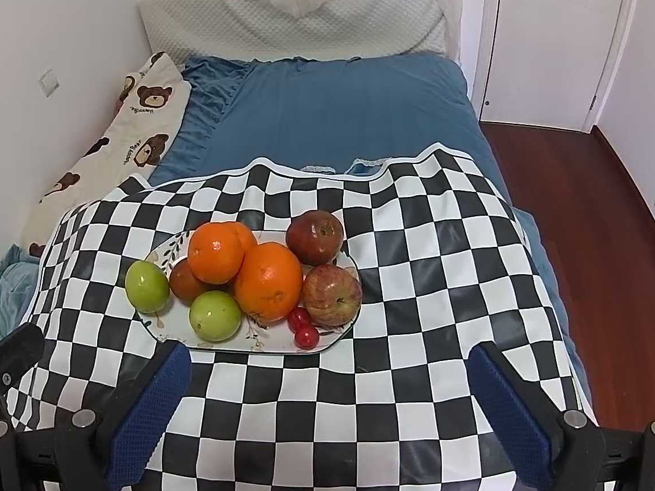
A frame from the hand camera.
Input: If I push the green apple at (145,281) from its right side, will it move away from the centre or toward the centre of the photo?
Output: away from the centre
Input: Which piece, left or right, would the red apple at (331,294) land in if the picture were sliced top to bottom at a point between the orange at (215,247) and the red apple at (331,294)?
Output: right
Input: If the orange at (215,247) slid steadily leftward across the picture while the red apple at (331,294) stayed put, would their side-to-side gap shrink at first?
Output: no
